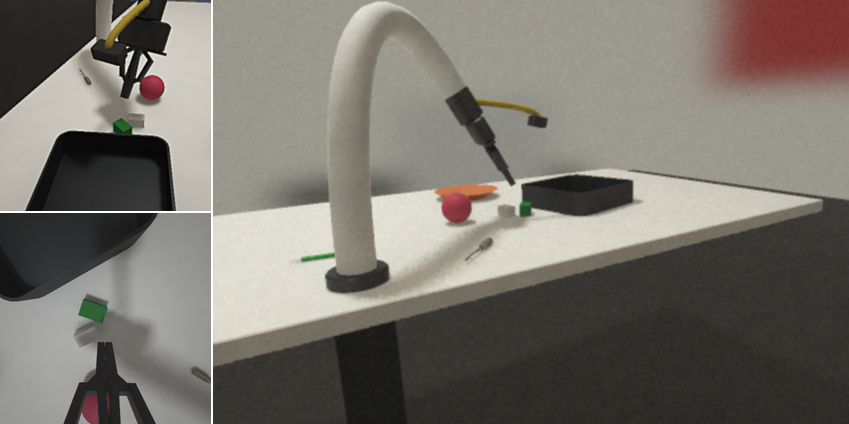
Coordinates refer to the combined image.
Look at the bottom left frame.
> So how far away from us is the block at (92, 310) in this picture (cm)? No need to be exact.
18 cm
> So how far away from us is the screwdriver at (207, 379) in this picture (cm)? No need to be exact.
24 cm
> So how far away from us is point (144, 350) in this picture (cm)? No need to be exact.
23 cm
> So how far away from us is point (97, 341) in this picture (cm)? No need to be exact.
22 cm
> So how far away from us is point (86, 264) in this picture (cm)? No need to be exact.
14 cm
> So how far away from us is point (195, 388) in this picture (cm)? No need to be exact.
26 cm
